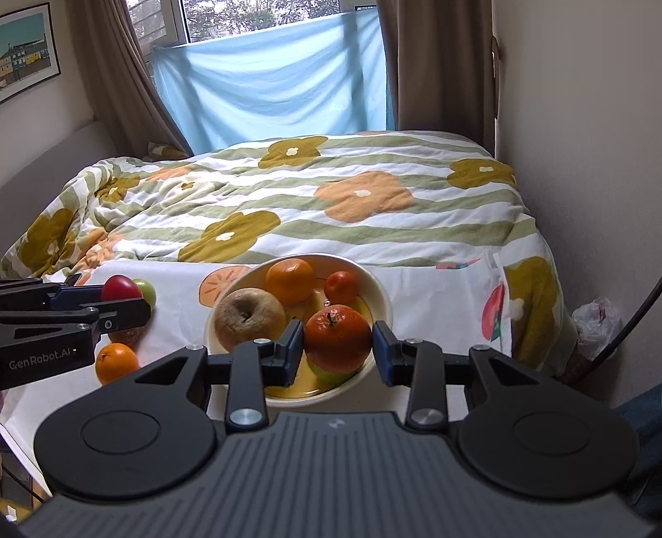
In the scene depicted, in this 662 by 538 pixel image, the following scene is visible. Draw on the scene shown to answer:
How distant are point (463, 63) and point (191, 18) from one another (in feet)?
4.74

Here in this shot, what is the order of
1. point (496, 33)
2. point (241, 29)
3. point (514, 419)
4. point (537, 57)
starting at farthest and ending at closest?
point (241, 29) → point (496, 33) → point (537, 57) → point (514, 419)

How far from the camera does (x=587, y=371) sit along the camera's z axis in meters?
0.53

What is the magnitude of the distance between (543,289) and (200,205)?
3.520 ft

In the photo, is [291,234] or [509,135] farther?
[509,135]

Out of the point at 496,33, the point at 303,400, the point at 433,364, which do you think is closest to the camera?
the point at 433,364

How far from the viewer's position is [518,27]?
29.47 inches

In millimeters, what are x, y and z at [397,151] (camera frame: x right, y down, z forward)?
(233, -379, 1082)

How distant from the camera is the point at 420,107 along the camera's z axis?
1292 millimetres

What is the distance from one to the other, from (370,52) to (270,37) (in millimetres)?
515

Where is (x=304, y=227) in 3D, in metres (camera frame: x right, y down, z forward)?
(-0.079, -0.070, 0.803)

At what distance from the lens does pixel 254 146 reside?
1316 millimetres

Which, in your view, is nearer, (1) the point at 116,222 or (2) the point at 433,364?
(2) the point at 433,364

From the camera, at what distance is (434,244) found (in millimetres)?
684

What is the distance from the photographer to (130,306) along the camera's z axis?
151 mm

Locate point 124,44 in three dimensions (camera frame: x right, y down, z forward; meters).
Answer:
(-1.157, -1.159, 1.095)

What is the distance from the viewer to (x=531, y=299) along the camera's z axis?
51.1cm

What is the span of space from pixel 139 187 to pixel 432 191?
1.22 meters

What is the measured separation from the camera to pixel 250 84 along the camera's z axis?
4.723 feet

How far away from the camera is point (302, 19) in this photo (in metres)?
1.22

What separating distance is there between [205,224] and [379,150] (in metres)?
0.67

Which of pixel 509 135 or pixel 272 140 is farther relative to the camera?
pixel 272 140

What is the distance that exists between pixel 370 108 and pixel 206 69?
94.1cm
